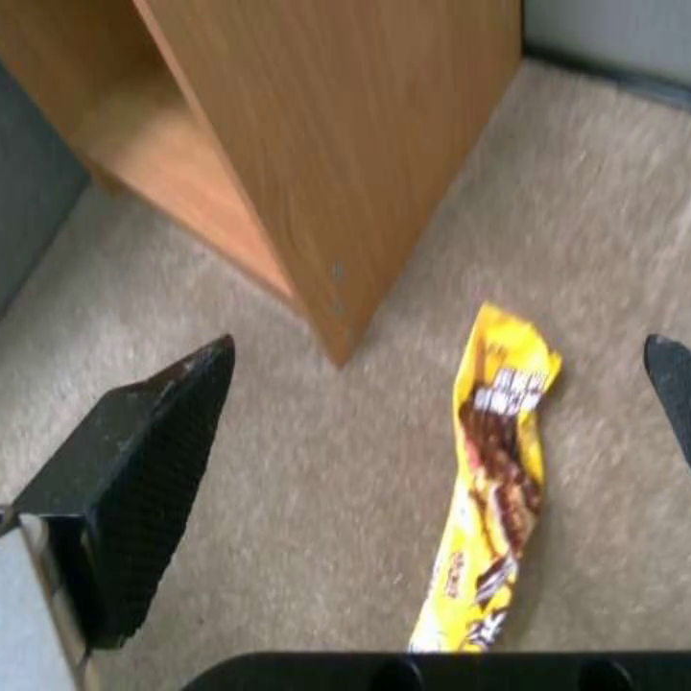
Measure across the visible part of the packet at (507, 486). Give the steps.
Physical size ≈ 5.4 cm
Edge pixels: (455, 477), (542, 493)
Size in pixels = √((542 − 455)² + (493 − 477)²) = 88 px
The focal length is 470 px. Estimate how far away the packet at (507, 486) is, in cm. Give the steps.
Depth = focal length × physical size ÷ size in pixels = 470 × 5.4 ÷ 88 = 28.8 cm
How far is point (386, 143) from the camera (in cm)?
32.3
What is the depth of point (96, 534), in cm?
7.0
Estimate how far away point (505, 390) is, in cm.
31.4
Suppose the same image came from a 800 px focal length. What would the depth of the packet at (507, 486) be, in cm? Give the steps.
Depth = focal length × physical size ÷ size in pixels = 800 × 5.4 ÷ 88 = 49.1 cm
